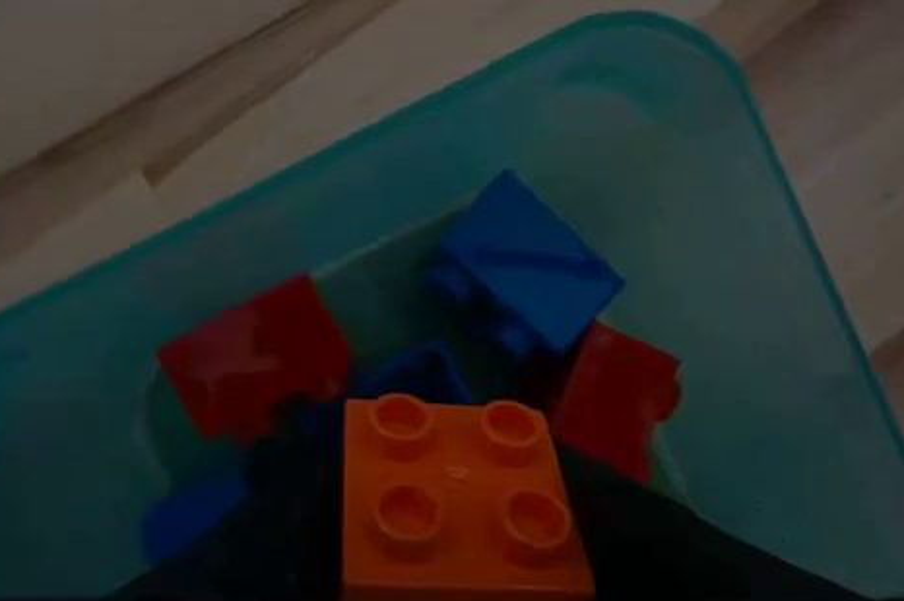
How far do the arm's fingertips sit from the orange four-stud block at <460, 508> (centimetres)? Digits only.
3
